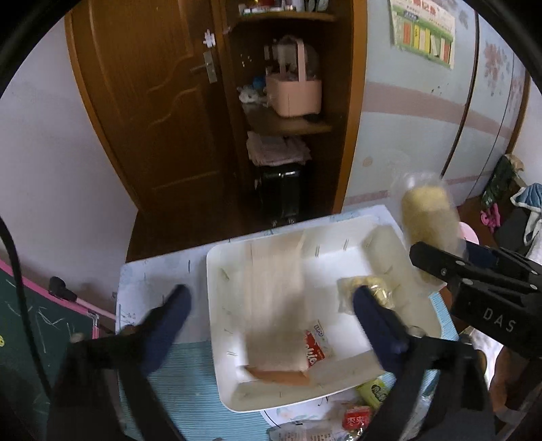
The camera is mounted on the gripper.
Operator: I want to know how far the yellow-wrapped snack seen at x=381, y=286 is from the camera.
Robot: Its depth is about 31.2 centimetres.
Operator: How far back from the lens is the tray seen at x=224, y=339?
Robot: Roughly 26.3 centimetres.
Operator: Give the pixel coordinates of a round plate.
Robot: I don't see the round plate anywhere in the frame.
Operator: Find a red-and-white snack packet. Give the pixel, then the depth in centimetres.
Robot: x=315, y=349, 27.2 centimetres
